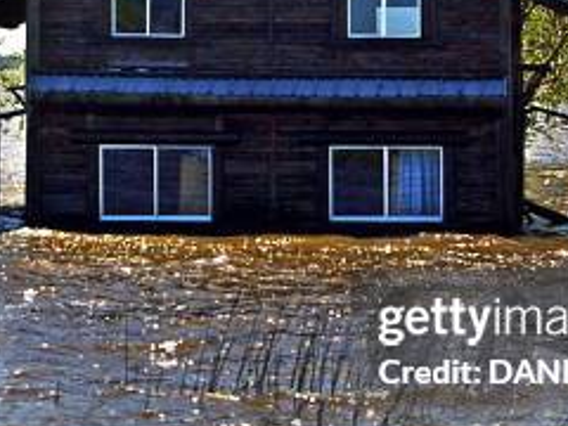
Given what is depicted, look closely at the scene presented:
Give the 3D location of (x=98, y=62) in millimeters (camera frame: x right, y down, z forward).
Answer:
(-3662, -2963, 39496)

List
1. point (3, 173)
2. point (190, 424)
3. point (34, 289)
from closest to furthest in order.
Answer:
1. point (190, 424)
2. point (34, 289)
3. point (3, 173)

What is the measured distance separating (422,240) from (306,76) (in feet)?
13.3

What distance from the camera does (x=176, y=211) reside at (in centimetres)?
3974

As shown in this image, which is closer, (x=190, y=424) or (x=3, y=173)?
(x=190, y=424)

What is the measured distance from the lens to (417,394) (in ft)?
70.9

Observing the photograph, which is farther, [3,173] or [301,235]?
[3,173]

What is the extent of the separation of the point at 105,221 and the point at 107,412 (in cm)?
1937

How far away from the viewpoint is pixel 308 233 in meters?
39.4

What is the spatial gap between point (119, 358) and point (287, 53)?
1624 cm

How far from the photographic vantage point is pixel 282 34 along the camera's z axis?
39.6 metres

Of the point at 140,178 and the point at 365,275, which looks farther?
the point at 140,178

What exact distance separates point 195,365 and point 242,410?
3021mm

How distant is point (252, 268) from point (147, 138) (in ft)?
20.3

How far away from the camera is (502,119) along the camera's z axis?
130ft

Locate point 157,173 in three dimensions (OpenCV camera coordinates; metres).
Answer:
(-2.50, -0.77, 39.65)

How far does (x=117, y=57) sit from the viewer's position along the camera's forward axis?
130ft

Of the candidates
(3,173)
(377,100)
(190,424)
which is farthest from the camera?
(3,173)

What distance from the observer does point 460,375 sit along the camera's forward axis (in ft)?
75.7

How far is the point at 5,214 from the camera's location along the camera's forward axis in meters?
44.3

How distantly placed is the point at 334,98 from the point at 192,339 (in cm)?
1355

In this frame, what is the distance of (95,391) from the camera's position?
857 inches

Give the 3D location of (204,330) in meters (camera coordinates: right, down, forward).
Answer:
(-1.06, 1.56, 26.81)
